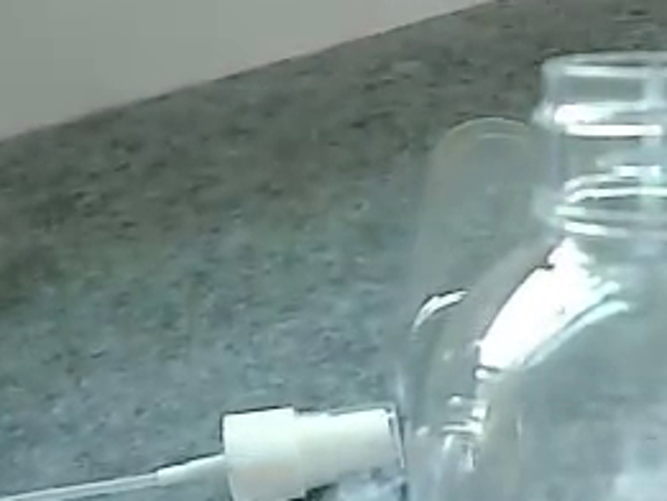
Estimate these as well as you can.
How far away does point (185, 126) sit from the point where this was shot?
0.436 meters.
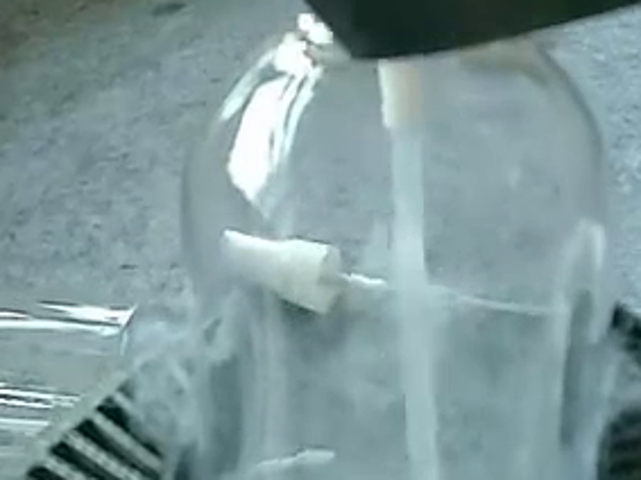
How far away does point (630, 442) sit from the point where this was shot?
0.099 meters.
